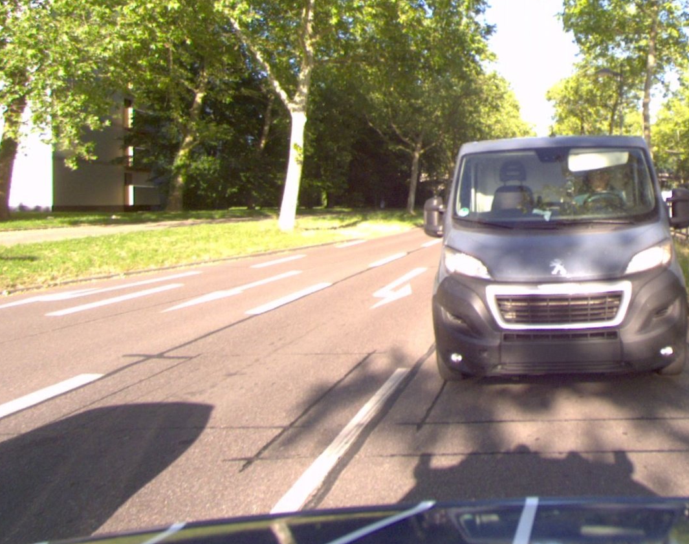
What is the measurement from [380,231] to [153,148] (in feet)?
65.4

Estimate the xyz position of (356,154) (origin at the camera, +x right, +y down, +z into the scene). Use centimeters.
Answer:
(151, -1074, 5538)

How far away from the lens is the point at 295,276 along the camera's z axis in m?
14.7

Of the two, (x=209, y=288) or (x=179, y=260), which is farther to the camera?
(x=179, y=260)

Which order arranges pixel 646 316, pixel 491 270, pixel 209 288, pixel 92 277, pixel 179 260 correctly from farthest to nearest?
pixel 179 260
pixel 92 277
pixel 209 288
pixel 491 270
pixel 646 316

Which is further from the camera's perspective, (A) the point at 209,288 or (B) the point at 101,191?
(B) the point at 101,191

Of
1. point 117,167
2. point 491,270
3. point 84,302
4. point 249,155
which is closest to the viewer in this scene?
point 491,270

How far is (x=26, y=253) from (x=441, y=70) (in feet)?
48.1

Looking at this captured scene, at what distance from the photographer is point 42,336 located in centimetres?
972

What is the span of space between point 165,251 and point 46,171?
2679 cm

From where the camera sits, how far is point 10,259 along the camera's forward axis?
632 inches

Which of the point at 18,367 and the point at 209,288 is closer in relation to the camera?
the point at 18,367

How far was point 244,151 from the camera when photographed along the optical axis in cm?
4375

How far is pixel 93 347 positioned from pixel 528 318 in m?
6.30

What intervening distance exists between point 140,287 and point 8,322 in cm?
328

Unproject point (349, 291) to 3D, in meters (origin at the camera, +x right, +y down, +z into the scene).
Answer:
(0.22, 0.36, 11.80)

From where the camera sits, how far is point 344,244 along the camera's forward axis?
915 inches

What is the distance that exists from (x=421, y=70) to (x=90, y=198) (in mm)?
25950

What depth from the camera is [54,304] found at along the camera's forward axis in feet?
40.9

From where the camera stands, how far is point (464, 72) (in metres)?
25.2

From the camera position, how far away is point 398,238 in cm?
2559

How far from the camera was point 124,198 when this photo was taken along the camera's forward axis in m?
48.3

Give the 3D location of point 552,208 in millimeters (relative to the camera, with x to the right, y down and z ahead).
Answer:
(2198, -647, 5952)
